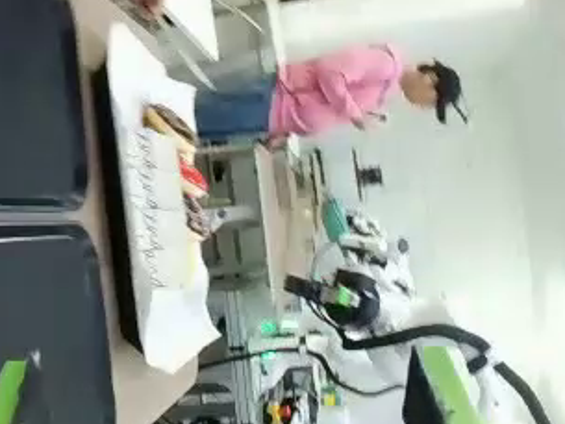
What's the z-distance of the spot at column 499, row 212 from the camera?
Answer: 15.1 feet
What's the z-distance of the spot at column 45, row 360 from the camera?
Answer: 1.9 feet
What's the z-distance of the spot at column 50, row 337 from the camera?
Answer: 2.0 feet
